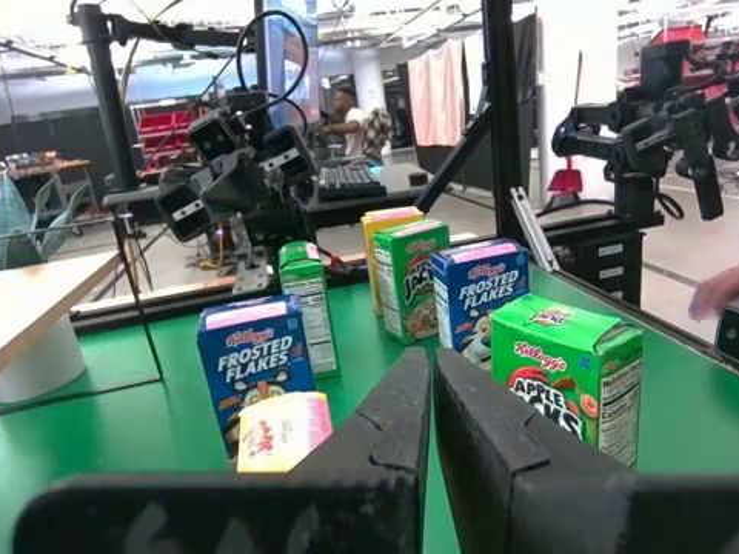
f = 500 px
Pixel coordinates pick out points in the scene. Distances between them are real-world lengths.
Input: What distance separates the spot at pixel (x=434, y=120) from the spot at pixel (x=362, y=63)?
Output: 124.9 cm
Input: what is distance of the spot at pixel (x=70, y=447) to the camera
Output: 44.2 cm
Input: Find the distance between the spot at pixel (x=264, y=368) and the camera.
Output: 34.7 cm
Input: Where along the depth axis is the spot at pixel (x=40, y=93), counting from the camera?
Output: 410.6 cm
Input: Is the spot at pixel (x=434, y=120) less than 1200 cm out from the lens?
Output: yes
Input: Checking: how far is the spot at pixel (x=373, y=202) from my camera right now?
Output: 115.2 cm
